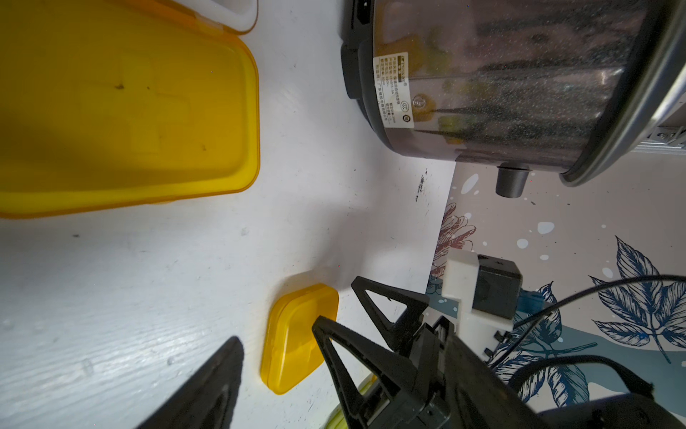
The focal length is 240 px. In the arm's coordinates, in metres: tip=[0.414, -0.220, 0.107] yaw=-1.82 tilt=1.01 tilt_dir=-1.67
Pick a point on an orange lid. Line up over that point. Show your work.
Orange lid: at (123, 107)
Spot straight below the gripper: (213, 273)
Error right in the picture ≈ -0.021 m
Error up in the picture ≈ 0.084 m
Picture right, in the arm's axes = (cos(yaw), sin(yaw)) = (cos(-1.82), sin(-1.82)) = (-0.247, -0.969)
Picture up, in the arm's axes = (-sin(yaw), cos(yaw)) = (0.969, -0.247)
Move = error right × picture right + error up × picture up = -0.021 × (-0.247, -0.969) + 0.084 × (0.969, -0.247) = (0.087, 0.000) m
New position = tip + move = (0.414, -0.220) + (0.087, 0.000) = (0.501, -0.220) m
Distance to move = √(0.087² + 0.000²) = 0.087 m
Lined up already (within 0.02 m)? 0.087 ≥ 0.02, so no
